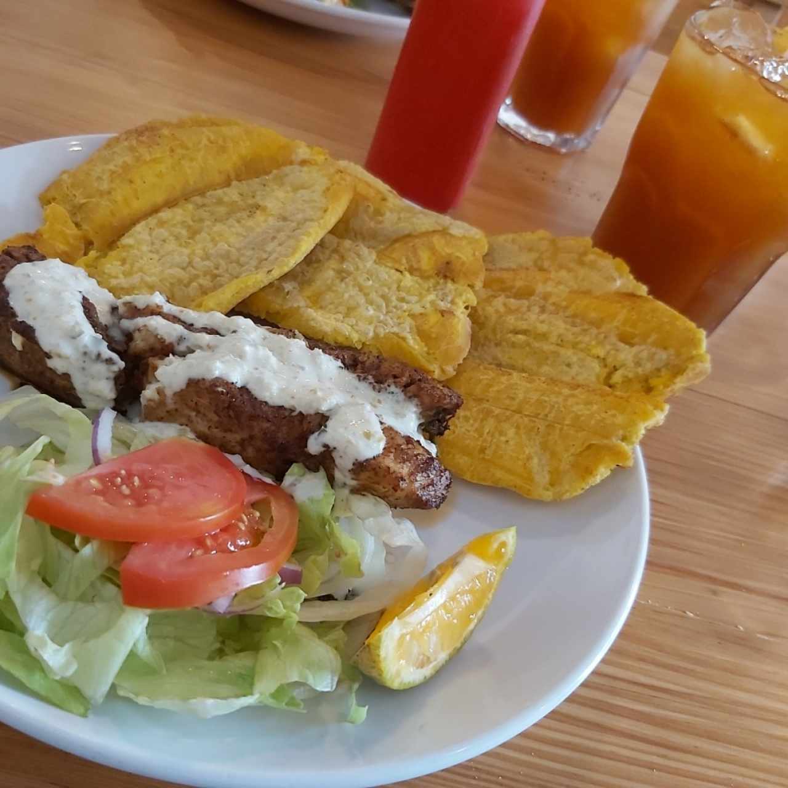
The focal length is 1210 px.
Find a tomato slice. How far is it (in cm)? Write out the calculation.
Pixel: (146, 495)
Opposite edges: (27, 511), (244, 482)
Span in the image = √((244 - 27)² + (511 - 482)²) = 219 px
True span ≈ 6.6 cm
Distance from the camera = focal length · true span / span in the image = 1210 · 6.6 / 219 = 36.5 cm
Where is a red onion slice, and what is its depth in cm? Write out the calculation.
Pixel: (227, 601)
Opposite edges: (207, 612), (301, 570)
Span in the image = √((301 - 207)² + (612 - 570)²) = 103 px
True span ≈ 3.3 cm
Distance from the camera = focal length · true span / span in the image = 1210 · 3.3 / 103 = 38.8 cm
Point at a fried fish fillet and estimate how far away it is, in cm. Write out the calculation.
Pixel: (287, 425)
Opposite edges: (132, 364), (448, 473)
Span in the image = √((448 - 132)² + (473 - 364)²) = 334 px
True span ≈ 11.2 cm
Distance from the camera = focal length · true span / span in the image = 1210 · 11.2 / 334 = 40.6 cm
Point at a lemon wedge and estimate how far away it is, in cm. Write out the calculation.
Pixel: (436, 613)
Opposite edges: (375, 679), (515, 531)
Span in the image = √((515 - 375)² + (679 - 531)²) = 204 px
True span ≈ 6.3 cm
Distance from the camera = focal length · true span / span in the image = 1210 · 6.3 / 204 = 37.4 cm
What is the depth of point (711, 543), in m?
0.491
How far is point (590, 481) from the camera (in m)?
0.439
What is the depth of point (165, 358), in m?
0.409
